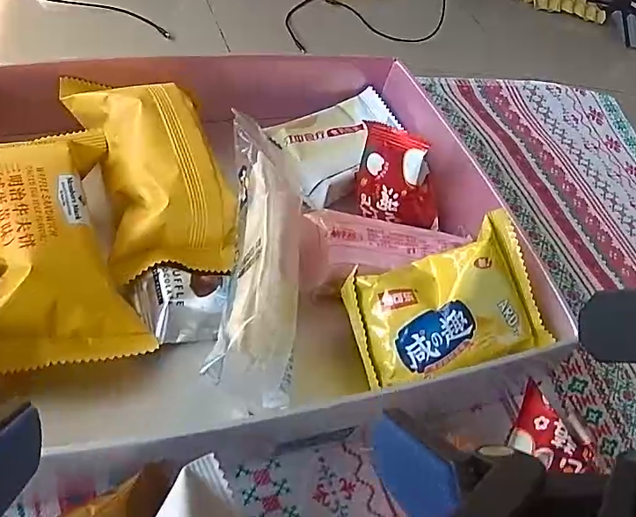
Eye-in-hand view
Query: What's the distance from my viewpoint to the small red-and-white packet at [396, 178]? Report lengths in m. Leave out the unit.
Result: 0.304
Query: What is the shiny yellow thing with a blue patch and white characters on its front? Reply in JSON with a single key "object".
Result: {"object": "snack packet"}
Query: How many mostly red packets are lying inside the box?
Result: Just one
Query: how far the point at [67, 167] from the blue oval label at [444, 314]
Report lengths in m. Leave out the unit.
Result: 0.158
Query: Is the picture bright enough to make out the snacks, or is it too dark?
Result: Bright enough
